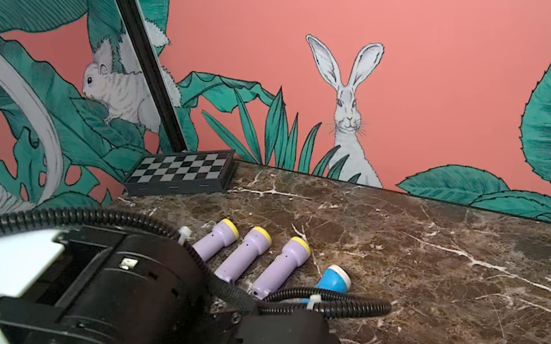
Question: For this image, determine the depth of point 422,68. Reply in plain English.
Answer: The range from the camera to point 422,68 is 708mm.

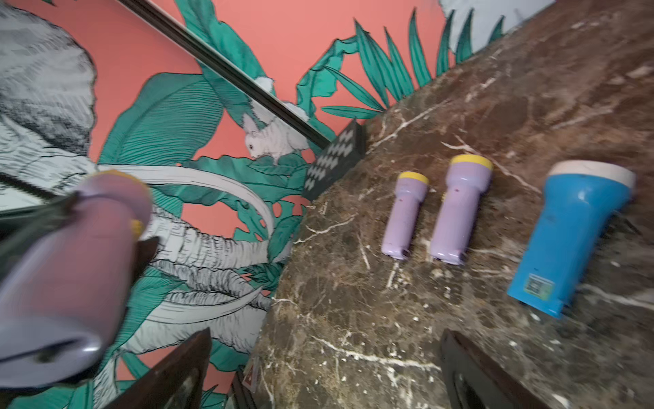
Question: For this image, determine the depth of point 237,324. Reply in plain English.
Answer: The range from the camera to point 237,324 is 665mm.

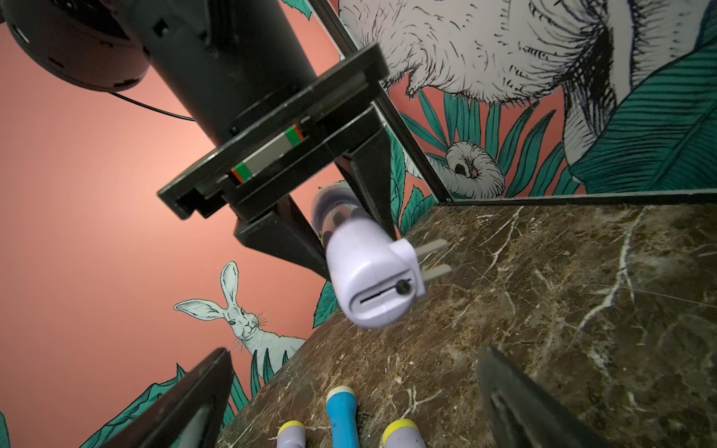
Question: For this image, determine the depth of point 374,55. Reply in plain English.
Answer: The range from the camera to point 374,55 is 95mm.

